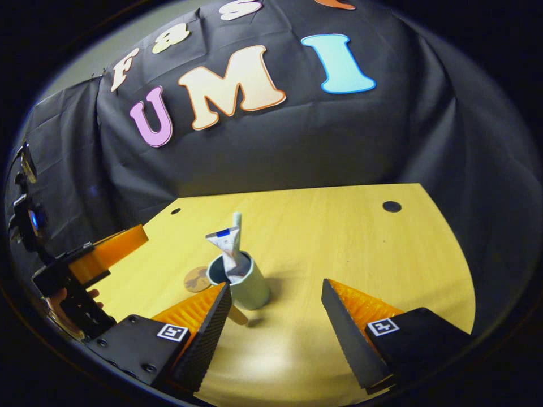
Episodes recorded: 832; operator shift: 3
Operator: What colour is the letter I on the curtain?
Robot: Light blue
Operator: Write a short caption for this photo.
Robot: A robot gripper reaches toward a cup on a wooden table in front of a black curtain with colourful letters.
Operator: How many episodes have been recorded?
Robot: 832 episodes
Operator: Could you estimate how far the toothpaste at x=227, y=246 is from the camera? Answer in cm. No need to be exact.
Robot: 24 cm
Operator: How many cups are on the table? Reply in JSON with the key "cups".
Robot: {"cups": 1}
